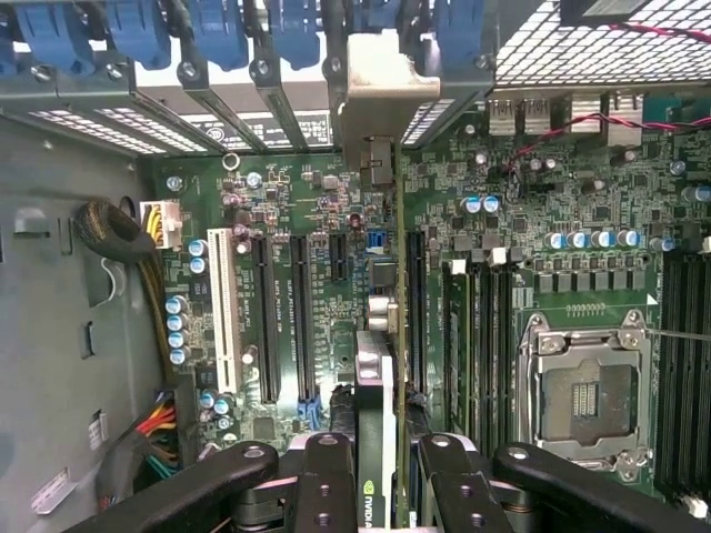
how far apart the motherboard at column 311, row 221 and the point at column 601, row 289
In cm, please. Use a full sentence. -> Measured point to point, the motherboard at column 311, row 221 and the point at column 601, row 289 are 16.1 centimeters apart.
Between the point at column 684, row 279 and the point at column 73, row 166, what's the distance? In cm, please. Use a full sentence. -> Measured in 3D, the distance from the point at column 684, row 279 to the point at column 73, row 166 is 30.6 centimeters.
What's the camera's distance to the motherboard at column 311, row 221? In cm, please. Use a full sentence. -> The motherboard at column 311, row 221 appears at a camera distance of 23.4 centimeters.
